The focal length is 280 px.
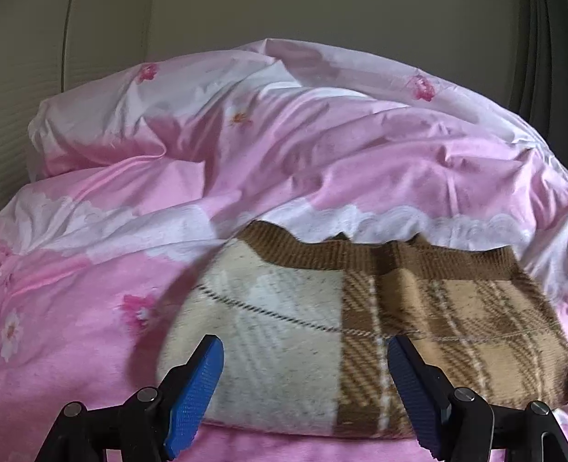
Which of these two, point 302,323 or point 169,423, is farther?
point 302,323

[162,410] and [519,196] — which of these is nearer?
[162,410]

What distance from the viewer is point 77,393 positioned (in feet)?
0.48

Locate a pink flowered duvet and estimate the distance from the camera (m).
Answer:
(262, 174), 0.447 m

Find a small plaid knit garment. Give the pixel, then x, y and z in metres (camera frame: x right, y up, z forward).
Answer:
[354,321], at (0.056, -0.072, 0.213)

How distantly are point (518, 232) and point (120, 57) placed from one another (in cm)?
226.3

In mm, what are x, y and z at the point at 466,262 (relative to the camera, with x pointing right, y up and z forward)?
(213, -32, 280)

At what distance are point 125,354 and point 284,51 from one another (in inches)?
23.54

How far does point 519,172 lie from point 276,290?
16.59 inches

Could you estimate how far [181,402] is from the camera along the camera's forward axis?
2.69 inches

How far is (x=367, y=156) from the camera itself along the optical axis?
377 millimetres

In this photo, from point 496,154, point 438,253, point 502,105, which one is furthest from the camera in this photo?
point 502,105

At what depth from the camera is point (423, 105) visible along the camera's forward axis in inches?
18.90

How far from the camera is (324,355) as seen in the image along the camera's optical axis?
174 millimetres

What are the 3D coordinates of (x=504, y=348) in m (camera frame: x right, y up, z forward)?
(0.193, -0.097, 0.176)

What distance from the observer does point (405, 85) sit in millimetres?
474

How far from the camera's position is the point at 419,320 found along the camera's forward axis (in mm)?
205

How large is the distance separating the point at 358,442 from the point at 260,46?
669 mm

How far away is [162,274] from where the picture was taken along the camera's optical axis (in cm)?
27.5
